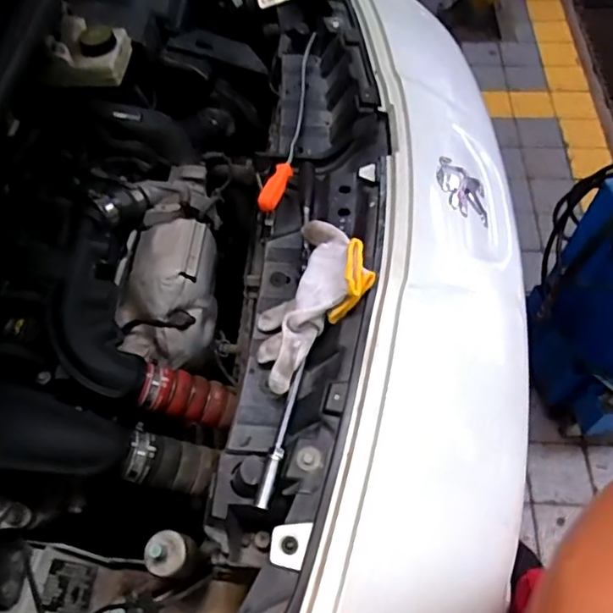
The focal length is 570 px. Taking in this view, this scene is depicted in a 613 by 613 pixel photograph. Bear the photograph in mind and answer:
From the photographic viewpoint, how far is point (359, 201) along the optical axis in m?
0.736

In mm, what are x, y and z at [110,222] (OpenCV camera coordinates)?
(-291, -125, 849)

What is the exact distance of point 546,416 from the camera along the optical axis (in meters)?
1.495

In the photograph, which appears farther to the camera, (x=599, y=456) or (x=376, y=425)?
(x=599, y=456)

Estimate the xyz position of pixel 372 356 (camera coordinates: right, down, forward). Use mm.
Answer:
(70, 52, 604)

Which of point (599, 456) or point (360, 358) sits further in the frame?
point (599, 456)

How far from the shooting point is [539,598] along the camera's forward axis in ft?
0.907

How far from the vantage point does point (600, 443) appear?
1.419 meters

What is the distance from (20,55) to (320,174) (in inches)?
16.54

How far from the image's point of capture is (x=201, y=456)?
737mm

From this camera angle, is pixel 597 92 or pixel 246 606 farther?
pixel 597 92

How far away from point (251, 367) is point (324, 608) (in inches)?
10.81

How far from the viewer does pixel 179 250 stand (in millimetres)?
855

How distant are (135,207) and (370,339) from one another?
17.83 inches

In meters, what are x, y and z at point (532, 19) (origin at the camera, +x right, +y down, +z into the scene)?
(0.923, -1.173, 2.336)

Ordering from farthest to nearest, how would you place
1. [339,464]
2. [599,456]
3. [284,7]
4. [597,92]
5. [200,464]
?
1. [597,92]
2. [599,456]
3. [284,7]
4. [200,464]
5. [339,464]

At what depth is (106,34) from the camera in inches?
32.20

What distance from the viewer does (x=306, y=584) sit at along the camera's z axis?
509mm

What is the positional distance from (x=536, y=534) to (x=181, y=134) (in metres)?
1.160

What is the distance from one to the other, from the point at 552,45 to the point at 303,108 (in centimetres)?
177.9

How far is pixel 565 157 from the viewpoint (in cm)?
198.4

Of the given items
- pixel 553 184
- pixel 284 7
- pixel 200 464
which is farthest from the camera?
pixel 553 184

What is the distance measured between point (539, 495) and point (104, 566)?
1019mm
